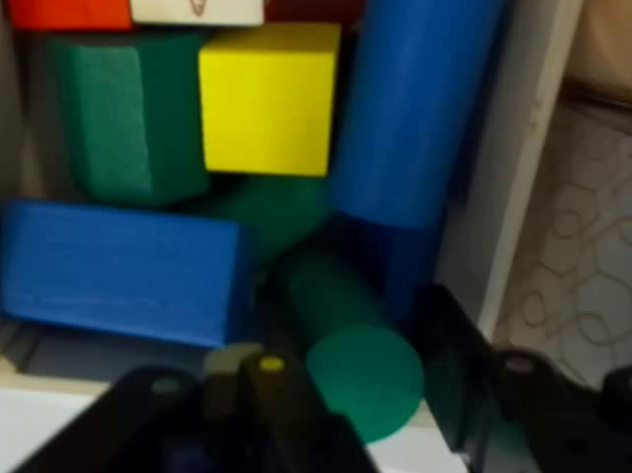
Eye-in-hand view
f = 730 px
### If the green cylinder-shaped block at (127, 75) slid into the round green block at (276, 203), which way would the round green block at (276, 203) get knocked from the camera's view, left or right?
right

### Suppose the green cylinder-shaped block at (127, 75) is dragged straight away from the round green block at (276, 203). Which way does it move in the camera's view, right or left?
left

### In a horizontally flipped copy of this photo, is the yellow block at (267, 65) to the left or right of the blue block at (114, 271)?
left

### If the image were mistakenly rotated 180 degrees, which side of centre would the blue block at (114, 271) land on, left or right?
right

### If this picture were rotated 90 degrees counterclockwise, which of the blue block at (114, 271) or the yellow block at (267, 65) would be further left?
the yellow block

